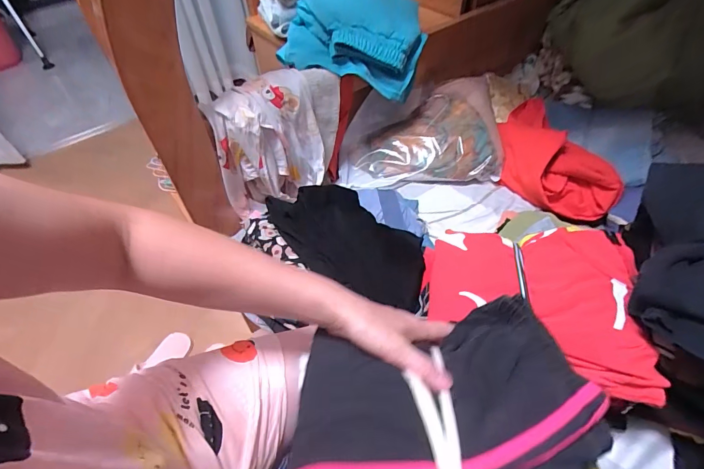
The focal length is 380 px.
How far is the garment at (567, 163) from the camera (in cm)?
78.7
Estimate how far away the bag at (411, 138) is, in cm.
84.8
